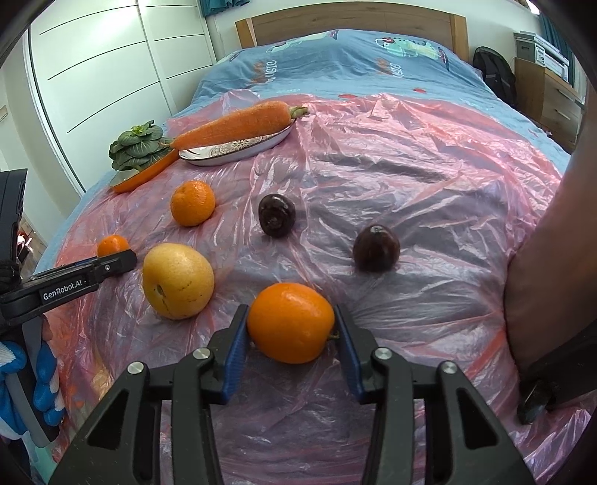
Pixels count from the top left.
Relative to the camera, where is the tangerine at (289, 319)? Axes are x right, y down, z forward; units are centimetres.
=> (-0.1, 2.9, 9.3)
